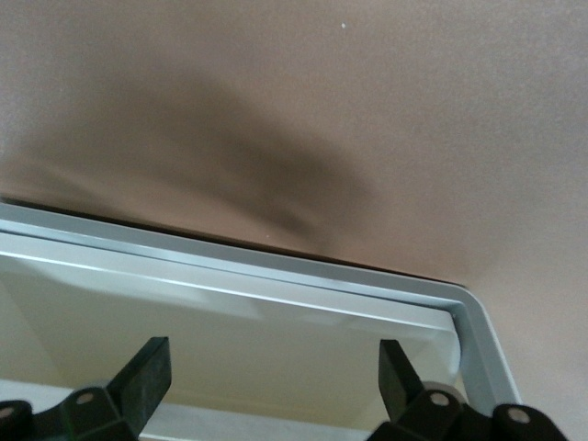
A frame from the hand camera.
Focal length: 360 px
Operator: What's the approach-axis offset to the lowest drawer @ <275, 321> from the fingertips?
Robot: 0.032 m
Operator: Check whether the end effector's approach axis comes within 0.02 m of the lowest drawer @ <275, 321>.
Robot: yes
